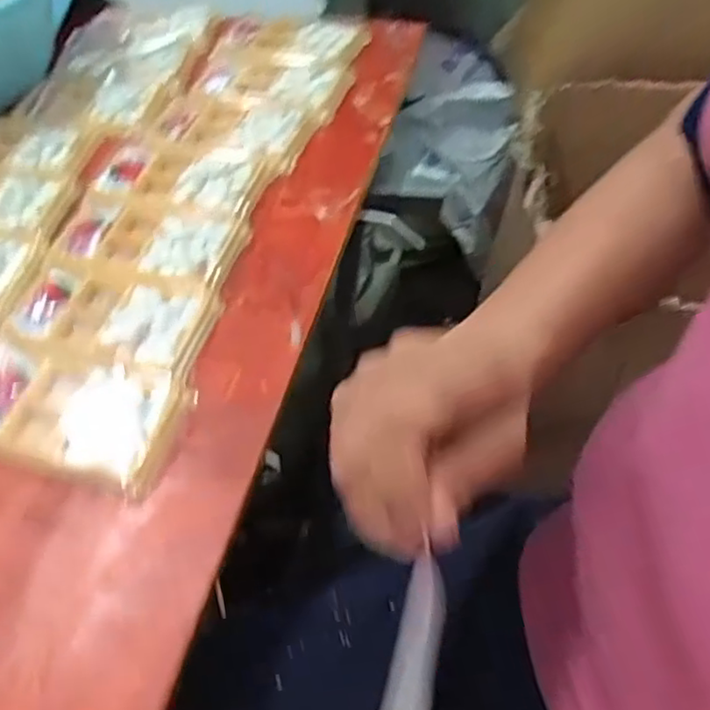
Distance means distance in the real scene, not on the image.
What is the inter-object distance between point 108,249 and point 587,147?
623 millimetres

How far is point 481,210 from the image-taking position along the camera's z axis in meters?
1.209

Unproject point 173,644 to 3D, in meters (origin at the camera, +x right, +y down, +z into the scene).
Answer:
(-0.086, 0.139, 0.278)

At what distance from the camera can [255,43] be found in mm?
685

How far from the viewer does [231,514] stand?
33.2 cm

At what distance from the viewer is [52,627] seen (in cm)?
27.3

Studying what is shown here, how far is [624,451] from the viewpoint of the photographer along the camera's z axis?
28.1 cm

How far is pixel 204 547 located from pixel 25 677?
0.108m

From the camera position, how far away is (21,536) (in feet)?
1.011

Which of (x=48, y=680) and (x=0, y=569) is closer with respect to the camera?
(x=48, y=680)

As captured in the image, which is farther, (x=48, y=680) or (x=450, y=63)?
(x=450, y=63)

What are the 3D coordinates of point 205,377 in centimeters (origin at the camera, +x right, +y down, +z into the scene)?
(-9.5, 1.5, 39.2)

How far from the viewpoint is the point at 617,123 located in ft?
2.862

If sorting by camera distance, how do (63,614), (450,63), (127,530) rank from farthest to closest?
(450,63) → (127,530) → (63,614)

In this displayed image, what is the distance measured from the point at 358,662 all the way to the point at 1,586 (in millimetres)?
203

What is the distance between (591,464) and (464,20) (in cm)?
120.6

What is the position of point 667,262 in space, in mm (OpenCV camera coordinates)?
(152, -40, 388)

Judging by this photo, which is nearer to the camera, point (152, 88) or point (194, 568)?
point (194, 568)

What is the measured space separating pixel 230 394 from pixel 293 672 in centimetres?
16.8

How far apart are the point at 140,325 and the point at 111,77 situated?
33.2 centimetres

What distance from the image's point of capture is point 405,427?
21.8 cm

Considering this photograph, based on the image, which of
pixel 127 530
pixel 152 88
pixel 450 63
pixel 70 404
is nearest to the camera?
pixel 127 530

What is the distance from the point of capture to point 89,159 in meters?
0.552
